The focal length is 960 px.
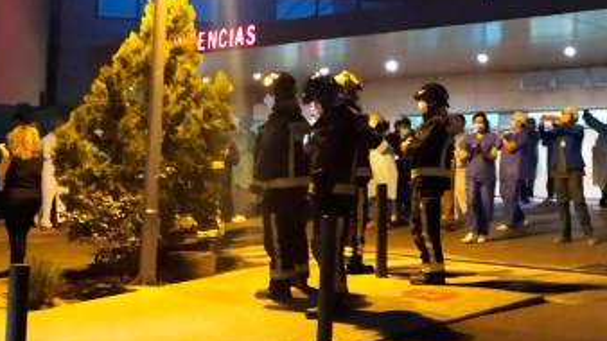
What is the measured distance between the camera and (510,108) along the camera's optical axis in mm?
24658

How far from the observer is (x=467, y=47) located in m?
21.1

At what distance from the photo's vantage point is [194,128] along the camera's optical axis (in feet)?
33.7

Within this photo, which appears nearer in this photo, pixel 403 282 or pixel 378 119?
pixel 403 282

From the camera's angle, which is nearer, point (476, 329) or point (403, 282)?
point (476, 329)

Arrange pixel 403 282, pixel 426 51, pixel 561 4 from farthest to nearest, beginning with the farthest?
pixel 426 51 → pixel 561 4 → pixel 403 282

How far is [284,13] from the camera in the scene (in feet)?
119

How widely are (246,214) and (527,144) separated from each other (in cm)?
678

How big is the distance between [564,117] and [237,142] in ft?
21.5

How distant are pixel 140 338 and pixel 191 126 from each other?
346 cm

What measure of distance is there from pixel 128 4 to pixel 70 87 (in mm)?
3781

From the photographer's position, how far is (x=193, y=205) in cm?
1044

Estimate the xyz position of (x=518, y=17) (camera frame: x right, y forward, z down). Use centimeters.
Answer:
(393, 1757, -280)

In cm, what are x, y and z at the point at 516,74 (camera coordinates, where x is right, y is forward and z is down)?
(544, 2450, -245)

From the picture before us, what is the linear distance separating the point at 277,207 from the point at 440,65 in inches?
641

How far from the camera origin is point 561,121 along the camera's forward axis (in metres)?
13.4

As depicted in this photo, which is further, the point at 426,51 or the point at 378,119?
the point at 426,51

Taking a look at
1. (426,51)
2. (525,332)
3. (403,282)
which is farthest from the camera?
(426,51)

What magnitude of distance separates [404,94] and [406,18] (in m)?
7.88

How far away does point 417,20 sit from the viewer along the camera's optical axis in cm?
1901

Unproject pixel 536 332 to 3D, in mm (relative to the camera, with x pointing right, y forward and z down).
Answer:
(1774, 7232, 1239)

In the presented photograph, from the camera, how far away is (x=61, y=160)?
10335mm

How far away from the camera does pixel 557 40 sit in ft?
64.8
